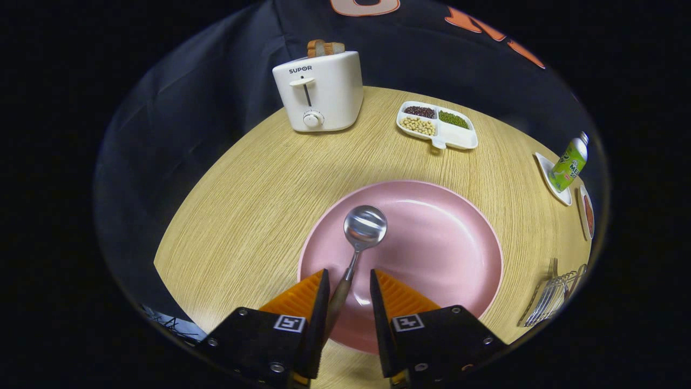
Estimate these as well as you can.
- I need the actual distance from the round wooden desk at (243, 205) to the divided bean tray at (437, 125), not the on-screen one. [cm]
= 38.0
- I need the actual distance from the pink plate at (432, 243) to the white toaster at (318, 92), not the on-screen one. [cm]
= 29.2
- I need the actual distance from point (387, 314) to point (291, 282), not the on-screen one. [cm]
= 13.1
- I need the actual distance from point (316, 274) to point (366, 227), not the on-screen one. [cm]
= 7.7
